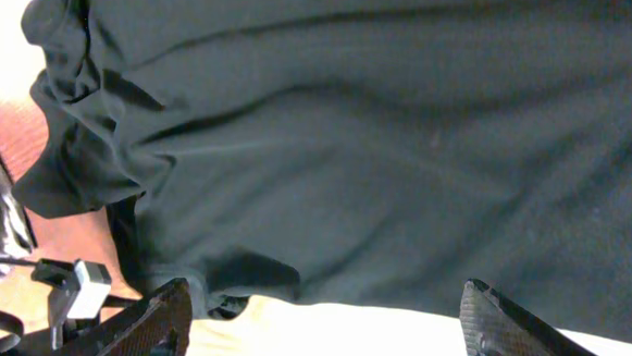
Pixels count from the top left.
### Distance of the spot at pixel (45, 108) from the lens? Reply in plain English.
The spot at pixel (45, 108) has a depth from the camera of 45.4 cm.

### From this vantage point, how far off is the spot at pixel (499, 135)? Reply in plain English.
From the viewpoint of this photo, the spot at pixel (499, 135) is 20.9 cm away.

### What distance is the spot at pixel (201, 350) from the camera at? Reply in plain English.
The spot at pixel (201, 350) is at a depth of 42.5 cm.

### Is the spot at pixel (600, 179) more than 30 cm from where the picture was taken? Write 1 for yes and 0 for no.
0

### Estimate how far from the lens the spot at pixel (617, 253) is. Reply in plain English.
The spot at pixel (617, 253) is at a depth of 19.4 cm.

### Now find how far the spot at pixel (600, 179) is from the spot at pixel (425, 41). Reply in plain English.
distance from the spot at pixel (425, 41) to the spot at pixel (600, 179) is roughly 12.6 cm

